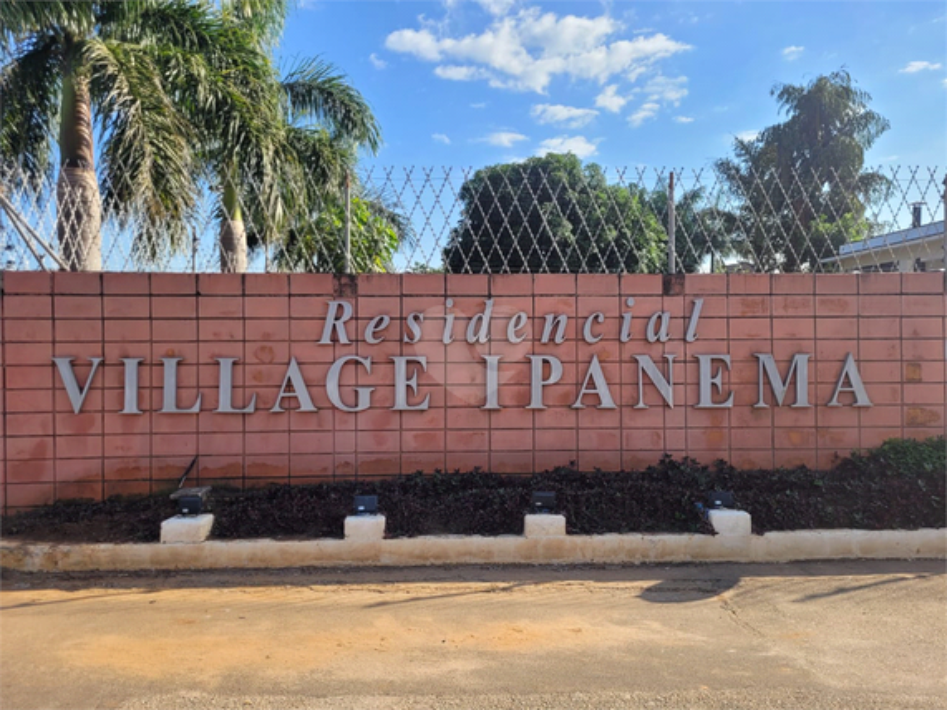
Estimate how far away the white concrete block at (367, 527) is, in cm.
486.3
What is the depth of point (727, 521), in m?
4.973
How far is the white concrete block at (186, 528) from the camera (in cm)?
481.6
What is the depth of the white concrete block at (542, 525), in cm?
490.2
